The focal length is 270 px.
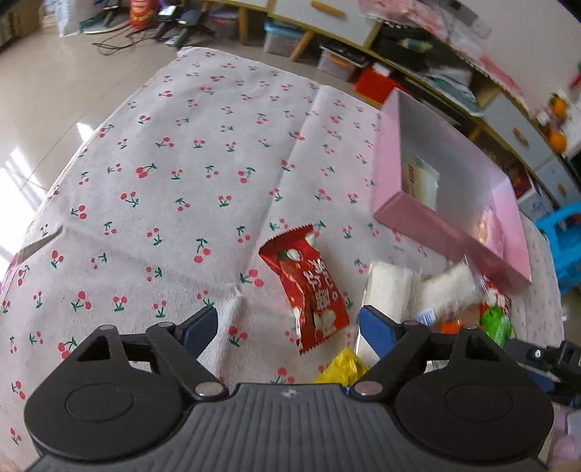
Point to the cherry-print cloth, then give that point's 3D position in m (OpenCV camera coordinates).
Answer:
(181,174), at (-0.088, -0.060, 0.205)

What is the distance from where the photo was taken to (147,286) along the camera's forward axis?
0.536ft

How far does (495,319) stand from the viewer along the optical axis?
0.21m

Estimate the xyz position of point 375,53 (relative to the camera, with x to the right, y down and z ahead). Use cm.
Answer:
(32.0, -71.1, 76.7)

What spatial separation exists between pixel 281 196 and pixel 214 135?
88 mm

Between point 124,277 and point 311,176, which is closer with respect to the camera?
point 124,277

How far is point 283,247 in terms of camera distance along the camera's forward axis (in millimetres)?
186

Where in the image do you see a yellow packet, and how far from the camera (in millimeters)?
(343, 368), 155 millimeters

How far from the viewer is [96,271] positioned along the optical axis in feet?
0.51

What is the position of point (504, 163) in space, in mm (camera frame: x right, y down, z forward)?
(1261, -488, 1141)

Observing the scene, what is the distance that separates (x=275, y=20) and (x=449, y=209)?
3.260 feet

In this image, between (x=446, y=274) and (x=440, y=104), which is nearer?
(x=446, y=274)

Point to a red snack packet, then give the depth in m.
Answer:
(309, 286), 0.170 m

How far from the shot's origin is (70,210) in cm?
16.3

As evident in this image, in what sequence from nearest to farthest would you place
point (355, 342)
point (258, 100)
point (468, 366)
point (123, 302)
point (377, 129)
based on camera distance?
point (468, 366) < point (123, 302) < point (355, 342) < point (258, 100) < point (377, 129)

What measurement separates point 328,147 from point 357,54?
86.2cm

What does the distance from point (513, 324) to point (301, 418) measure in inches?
14.59

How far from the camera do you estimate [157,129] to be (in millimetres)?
215

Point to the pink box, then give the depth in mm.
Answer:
(450,239), 226 mm

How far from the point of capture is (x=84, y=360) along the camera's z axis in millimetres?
65

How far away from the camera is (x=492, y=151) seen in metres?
1.08
